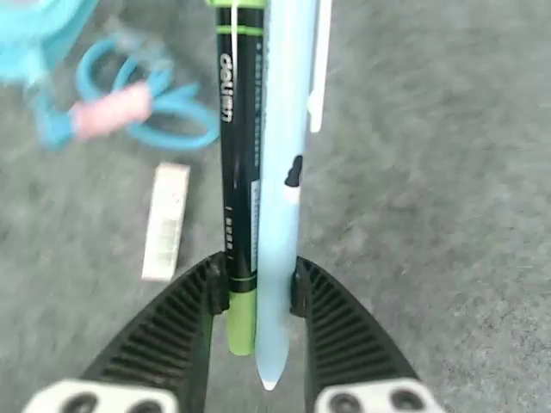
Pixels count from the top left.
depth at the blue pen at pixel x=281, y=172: 10.6 cm
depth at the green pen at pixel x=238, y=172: 10.6 cm
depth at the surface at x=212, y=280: 11.5 cm
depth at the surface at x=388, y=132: 23.8 cm
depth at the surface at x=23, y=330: 21.1 cm
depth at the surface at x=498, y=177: 25.2 cm
